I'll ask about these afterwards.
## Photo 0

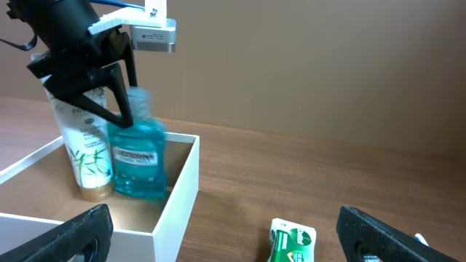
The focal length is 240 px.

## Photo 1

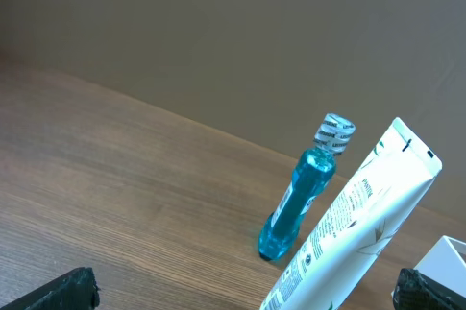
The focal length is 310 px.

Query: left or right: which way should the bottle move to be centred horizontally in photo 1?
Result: left
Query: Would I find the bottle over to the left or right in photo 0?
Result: left
